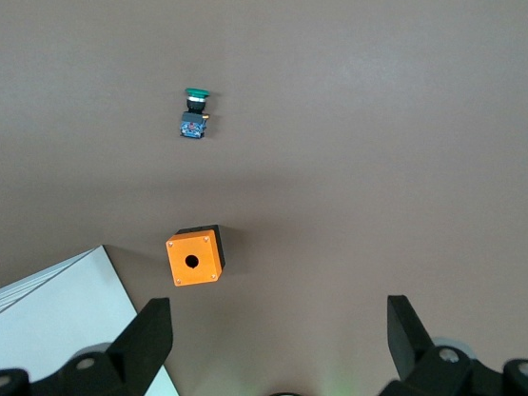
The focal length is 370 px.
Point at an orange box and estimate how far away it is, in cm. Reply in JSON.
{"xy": [194, 250], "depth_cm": 59.2}
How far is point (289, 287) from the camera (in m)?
0.665
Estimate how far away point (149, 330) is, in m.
0.128
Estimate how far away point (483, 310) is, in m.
0.669
